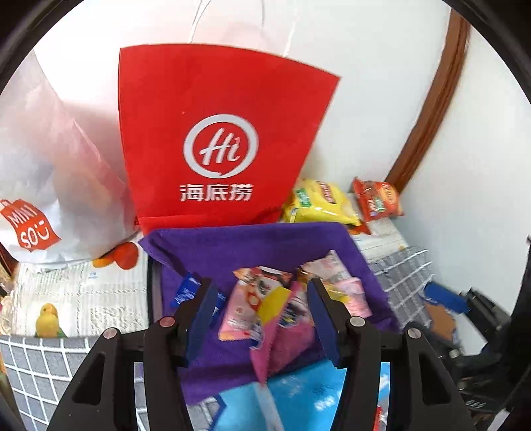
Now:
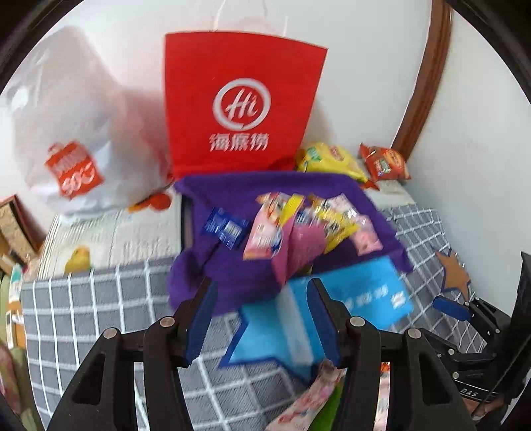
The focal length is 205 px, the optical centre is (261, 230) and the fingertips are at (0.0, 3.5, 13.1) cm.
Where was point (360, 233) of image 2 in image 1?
[350, 303]
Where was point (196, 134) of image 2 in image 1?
[163, 181]
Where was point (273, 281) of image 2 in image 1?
[253, 375]
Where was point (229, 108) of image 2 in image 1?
[204, 152]
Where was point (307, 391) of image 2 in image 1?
out of view
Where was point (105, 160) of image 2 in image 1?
[57, 220]
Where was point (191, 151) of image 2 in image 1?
[158, 200]
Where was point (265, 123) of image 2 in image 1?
[249, 171]
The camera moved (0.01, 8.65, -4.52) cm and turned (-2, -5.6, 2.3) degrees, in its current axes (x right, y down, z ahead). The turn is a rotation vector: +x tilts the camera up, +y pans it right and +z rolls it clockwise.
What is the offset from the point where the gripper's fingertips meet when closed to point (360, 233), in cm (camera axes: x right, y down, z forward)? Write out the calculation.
Match in image 1: (350, 303)
Lens distortion: too large to triangulate
Depth by eye ≈ 30.8 cm
Right of the camera ≈ 16.3 cm
Down from the camera ≈ 0.6 cm
From the fingertips = (right, down, depth) - fingertips = (16.3, 0.6, 30.8) - (0.0, 3.5, 13.1) = (16.3, -2.9, 17.7) cm
Is that point where the fingertips would close? no
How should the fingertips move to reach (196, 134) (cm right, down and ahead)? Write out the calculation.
Match in image 1: (163, 181)
Lens distortion: too large to triangulate
Depth by eye ≈ 27.8 cm
Right of the camera ≈ -10.0 cm
Down from the camera ≈ -14.7 cm
From the fingertips = (right, down, depth) - fingertips = (-10.0, -14.7, 27.8) - (0.0, 3.5, 13.1) = (-10.0, -18.2, 14.7) cm
Is that point where the fingertips would close? no
